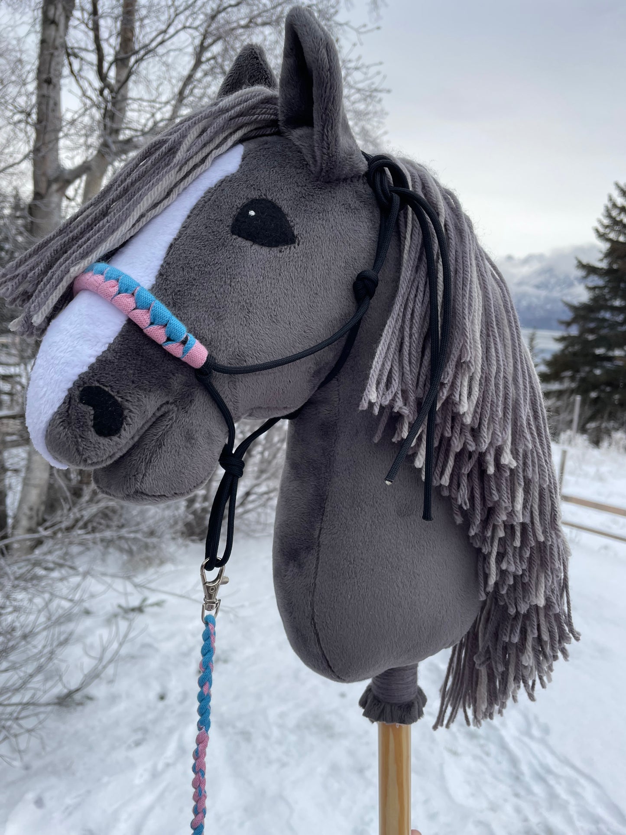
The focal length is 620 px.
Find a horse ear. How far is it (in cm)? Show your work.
Position in the image: (316, 99)
Edge pixels: (295, 8), (333, 180)
Span in the image = sqrt((333 - 295)**2 + (180 - 8)**2) = 176 px
Physical span ~ 11.9 cm
Depth = focal length * physical span / span in the image = 620 * 11.9 / 176 = 41.9 cm
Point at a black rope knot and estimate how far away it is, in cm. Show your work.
Position in the image: (383, 180)
Edge pixels: (381, 154), (389, 210)
Span in the image = sqrt((389 - 381)**2 + (210 - 154)**2) = 57 px
Physical span ~ 4.2 cm
Depth = focal length * physical span / span in the image = 620 * 4.2 / 57 = 45.7 cm
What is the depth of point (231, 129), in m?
0.438
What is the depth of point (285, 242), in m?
0.426
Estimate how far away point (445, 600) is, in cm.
50.9
